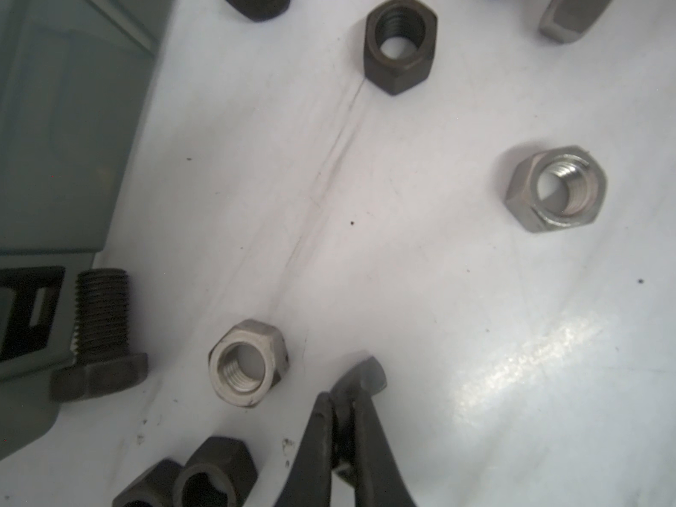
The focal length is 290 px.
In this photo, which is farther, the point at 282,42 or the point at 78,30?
the point at 282,42

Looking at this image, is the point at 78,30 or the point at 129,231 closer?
the point at 78,30

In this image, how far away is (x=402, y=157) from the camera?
4.08 inches

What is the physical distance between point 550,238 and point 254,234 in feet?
0.348

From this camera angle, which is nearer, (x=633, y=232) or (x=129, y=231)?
(x=633, y=232)

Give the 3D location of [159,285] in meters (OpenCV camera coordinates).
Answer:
(-0.070, 0.012, 0.115)

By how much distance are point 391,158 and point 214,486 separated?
4.98 inches

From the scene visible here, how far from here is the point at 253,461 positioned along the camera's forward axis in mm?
110

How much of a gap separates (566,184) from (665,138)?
0.116 feet

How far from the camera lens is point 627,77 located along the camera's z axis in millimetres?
94

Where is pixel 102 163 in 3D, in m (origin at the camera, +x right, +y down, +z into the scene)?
(-0.084, -0.030, 0.104)

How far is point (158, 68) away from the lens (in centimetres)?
11.6

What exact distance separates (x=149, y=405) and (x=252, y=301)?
57 millimetres

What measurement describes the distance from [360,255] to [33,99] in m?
0.103

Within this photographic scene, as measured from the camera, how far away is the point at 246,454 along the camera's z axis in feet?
0.355

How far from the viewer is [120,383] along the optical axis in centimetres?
9.9

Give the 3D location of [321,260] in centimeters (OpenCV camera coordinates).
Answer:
(-0.6, 0.2, 10.7)

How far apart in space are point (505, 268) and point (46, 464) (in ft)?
0.633

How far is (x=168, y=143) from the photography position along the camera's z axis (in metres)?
0.115

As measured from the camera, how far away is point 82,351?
10.0 centimetres

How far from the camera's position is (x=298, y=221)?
0.109 meters
